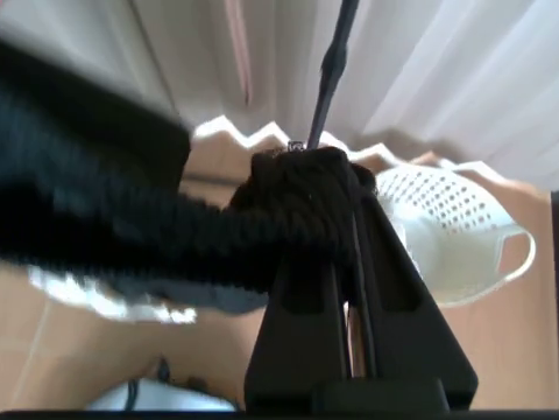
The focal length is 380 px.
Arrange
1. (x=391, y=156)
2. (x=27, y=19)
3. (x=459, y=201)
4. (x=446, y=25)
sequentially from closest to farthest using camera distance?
(x=446, y=25) → (x=27, y=19) → (x=459, y=201) → (x=391, y=156)

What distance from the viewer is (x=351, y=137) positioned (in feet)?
4.26

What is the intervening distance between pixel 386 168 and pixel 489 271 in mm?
557

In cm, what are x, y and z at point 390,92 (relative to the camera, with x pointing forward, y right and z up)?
(100.8, 30.2, 31.6)

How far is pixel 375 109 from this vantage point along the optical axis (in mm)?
1100

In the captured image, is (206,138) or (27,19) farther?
(206,138)

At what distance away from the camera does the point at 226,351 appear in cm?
120.0

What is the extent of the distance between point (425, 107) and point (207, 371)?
1.02m

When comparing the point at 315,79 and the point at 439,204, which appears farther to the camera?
the point at 439,204

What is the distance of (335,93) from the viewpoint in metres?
1.12

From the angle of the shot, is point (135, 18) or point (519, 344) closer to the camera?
point (135, 18)

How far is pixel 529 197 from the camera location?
1.41 metres

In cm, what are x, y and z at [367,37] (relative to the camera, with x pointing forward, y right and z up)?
(88.4, 20.9, 40.6)

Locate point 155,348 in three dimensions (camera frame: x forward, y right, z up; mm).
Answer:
(1197, -377, -424)

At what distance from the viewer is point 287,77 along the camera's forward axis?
1070 millimetres

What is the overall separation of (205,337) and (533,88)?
45.54 inches

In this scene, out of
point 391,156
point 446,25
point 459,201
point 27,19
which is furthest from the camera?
point 391,156

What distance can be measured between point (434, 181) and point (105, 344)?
43.86 inches

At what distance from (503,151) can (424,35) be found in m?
0.63

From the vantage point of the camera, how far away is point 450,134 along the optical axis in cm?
117.6

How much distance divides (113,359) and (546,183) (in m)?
1.61

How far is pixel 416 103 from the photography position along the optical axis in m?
1.06

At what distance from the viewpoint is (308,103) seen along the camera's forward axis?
3.707 feet
